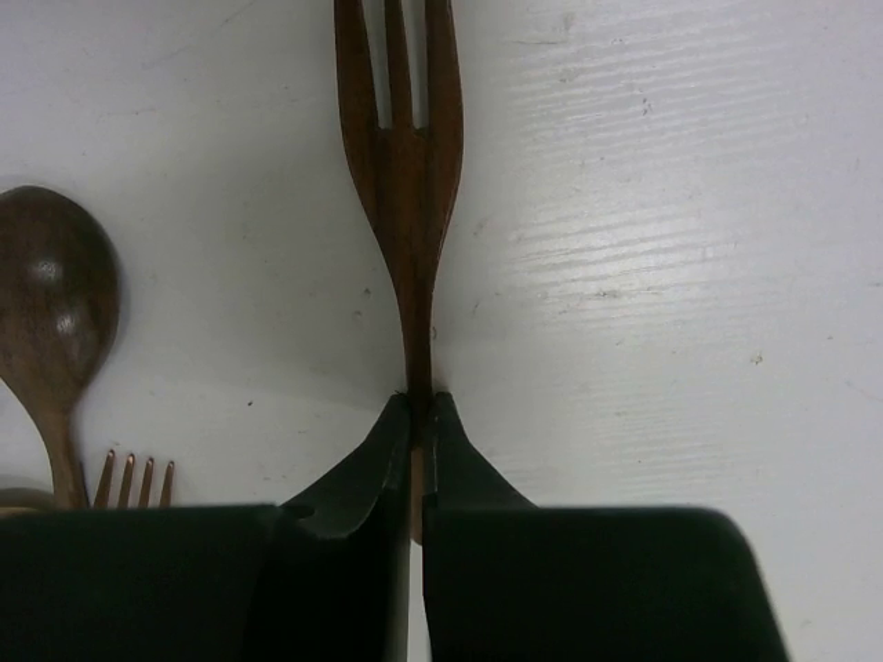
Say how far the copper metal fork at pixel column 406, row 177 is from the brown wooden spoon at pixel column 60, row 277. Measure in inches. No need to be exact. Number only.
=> 3
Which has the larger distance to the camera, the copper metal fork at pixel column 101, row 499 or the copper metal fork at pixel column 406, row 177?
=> copper metal fork at pixel column 101, row 499
